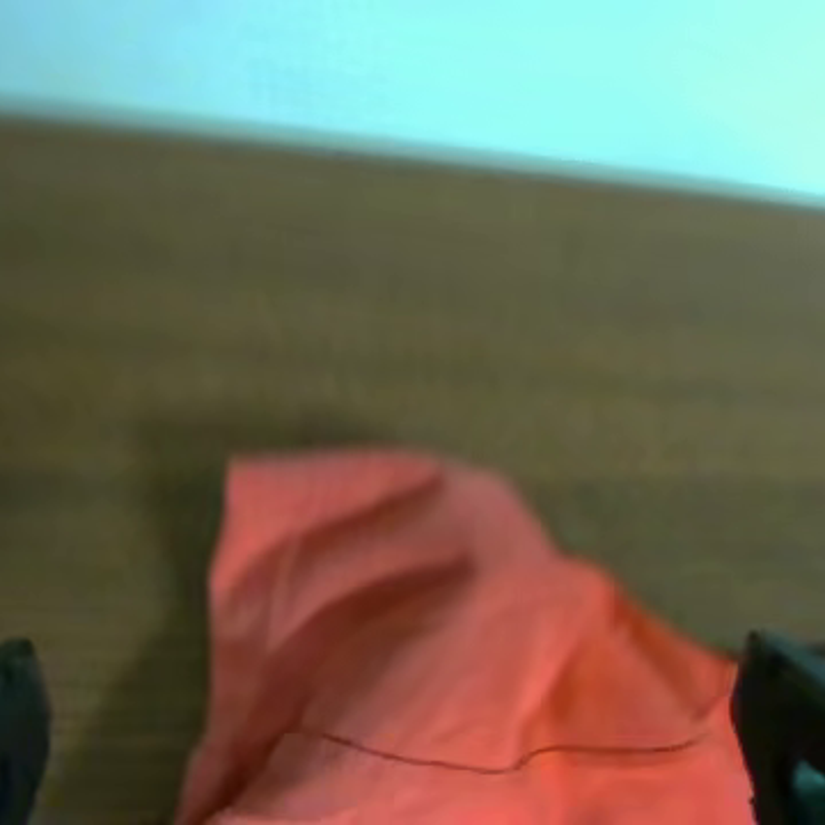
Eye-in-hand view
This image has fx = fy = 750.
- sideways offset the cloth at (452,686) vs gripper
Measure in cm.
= right: 1.6
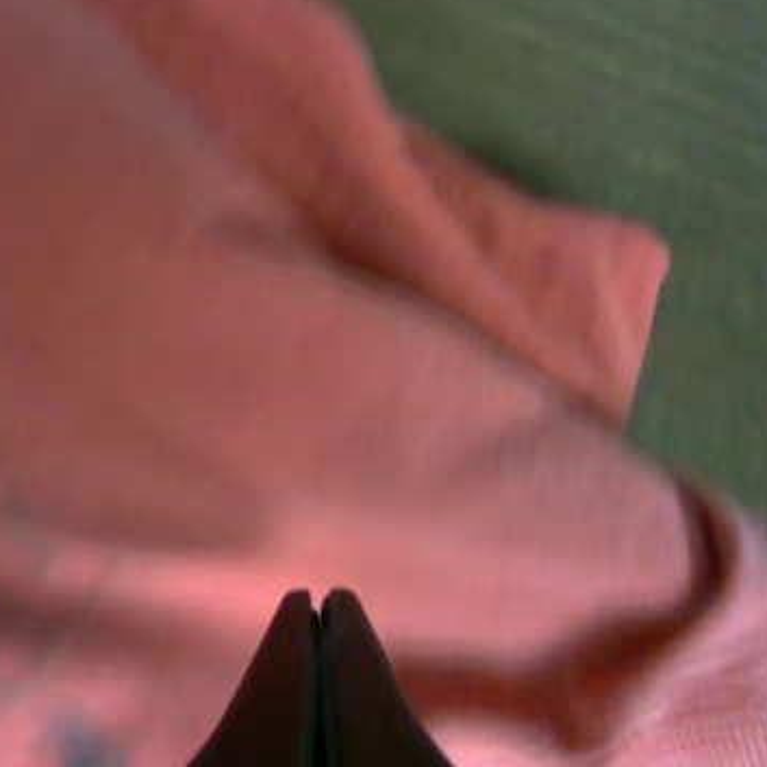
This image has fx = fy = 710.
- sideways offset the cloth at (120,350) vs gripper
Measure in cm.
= left: 4.4
